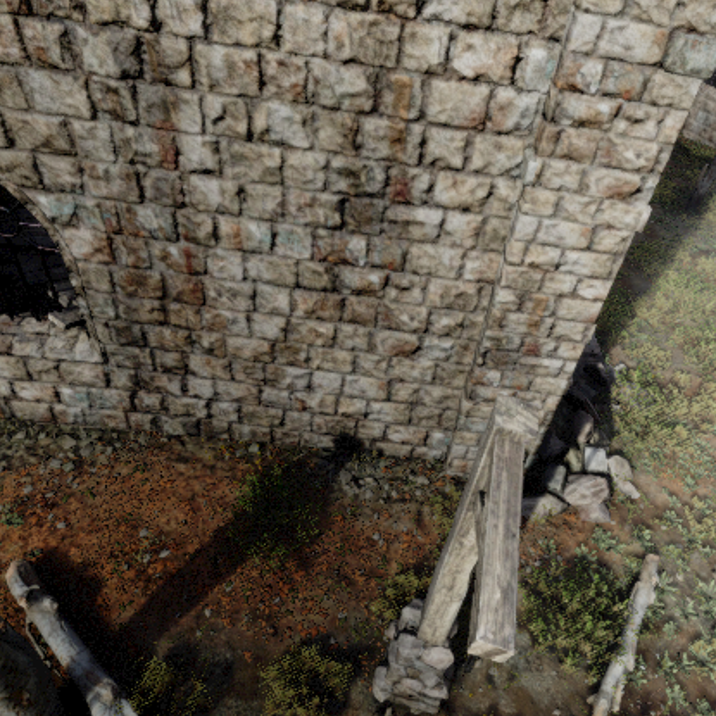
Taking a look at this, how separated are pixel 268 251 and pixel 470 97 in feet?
9.79

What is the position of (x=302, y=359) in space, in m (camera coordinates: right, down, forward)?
(-0.74, -0.02, 7.97)

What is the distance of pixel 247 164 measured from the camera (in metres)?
5.93

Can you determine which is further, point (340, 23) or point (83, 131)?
point (83, 131)

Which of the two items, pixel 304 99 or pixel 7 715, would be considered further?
pixel 7 715

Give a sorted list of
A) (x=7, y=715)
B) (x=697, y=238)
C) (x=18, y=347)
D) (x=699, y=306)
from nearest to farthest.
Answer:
(x=7, y=715), (x=18, y=347), (x=699, y=306), (x=697, y=238)

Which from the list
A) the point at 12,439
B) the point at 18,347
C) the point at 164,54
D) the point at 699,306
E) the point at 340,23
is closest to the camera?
the point at 340,23

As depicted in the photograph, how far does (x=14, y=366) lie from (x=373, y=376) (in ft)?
17.3

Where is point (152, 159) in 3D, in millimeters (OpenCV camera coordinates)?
(-2215, -2191, 6028)

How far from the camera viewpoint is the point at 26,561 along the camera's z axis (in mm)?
7731

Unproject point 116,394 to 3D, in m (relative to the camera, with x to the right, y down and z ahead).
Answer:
(-3.63, 0.48, 8.93)

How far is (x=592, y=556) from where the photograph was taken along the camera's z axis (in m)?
8.10

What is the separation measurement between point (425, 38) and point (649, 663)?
7.76 m

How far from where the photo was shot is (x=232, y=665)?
23.5ft

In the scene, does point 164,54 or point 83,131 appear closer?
point 164,54

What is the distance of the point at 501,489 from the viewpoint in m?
3.38

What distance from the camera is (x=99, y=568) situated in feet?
26.0

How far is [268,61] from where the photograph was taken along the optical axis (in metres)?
5.12

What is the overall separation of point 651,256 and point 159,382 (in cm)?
1222

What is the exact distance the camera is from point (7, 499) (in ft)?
28.1

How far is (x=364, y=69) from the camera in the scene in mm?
5052

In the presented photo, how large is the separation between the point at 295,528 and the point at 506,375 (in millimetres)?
3698

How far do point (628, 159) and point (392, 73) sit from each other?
249cm
